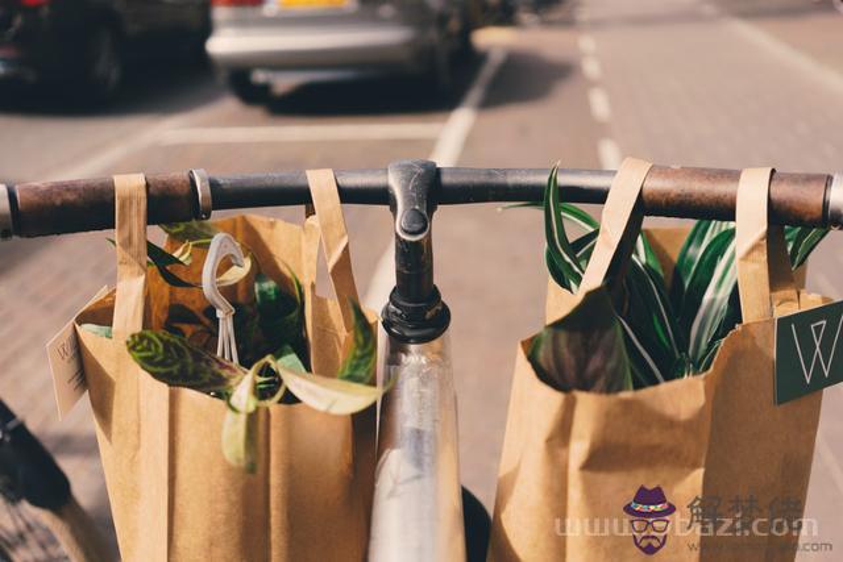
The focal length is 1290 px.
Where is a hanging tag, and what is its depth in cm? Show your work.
Pixel: (67, 365)
Edges: (59, 419), (99, 290)
Span in pixels = √((99 − 59)² + (419 − 290)²) = 135 px
Physical span ≈ 9.7 cm
Distance = focal length × physical span / span in pixels = 1290 × 9.7 / 135 = 92.7 cm
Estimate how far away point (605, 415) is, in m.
0.827
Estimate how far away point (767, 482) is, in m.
0.904
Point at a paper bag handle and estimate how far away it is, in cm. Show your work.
Pixel: (129, 254)
Edges: (124, 340), (131, 174)
Span in pixels = √((131 − 124)² + (340 − 174)²) = 166 px
Physical span ≈ 11.9 cm
Distance = focal length × physical span / span in pixels = 1290 × 11.9 / 166 = 92.5 cm
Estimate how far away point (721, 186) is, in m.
0.921
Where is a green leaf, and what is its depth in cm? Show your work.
Pixel: (709, 294)
Edges: (692, 361), (727, 229)
Span in pixels = √((727 − 692)² + (361 − 229)²) = 137 px
Physical span ≈ 10.3 cm
Distance = focal length × physical span / span in pixels = 1290 × 10.3 / 137 = 97.0 cm
